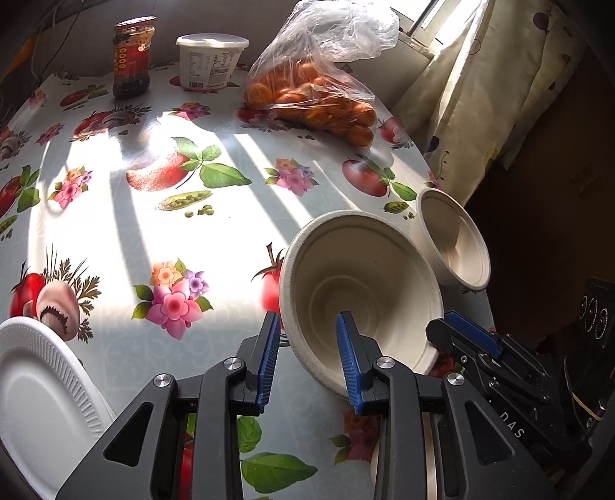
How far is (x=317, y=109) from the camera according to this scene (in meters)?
0.281

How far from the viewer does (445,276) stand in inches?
8.03

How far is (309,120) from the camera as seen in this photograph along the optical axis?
0.293m

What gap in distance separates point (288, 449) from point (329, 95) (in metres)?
0.388

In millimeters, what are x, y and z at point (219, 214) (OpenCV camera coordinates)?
(-74, -37, 191)

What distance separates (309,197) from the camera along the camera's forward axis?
0.779 feet

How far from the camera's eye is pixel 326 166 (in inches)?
10.77

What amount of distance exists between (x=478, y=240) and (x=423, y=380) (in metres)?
0.266

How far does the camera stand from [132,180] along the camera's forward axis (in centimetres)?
17.2

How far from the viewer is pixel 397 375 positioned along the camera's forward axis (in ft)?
0.229

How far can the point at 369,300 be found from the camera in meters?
0.184

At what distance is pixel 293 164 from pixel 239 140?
7.2 cm

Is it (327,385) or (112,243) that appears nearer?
(327,385)

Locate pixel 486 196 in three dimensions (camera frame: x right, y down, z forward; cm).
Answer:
(71.0, -24.3, 70.7)

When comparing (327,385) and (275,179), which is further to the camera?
(275,179)

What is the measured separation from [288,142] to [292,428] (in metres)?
0.298
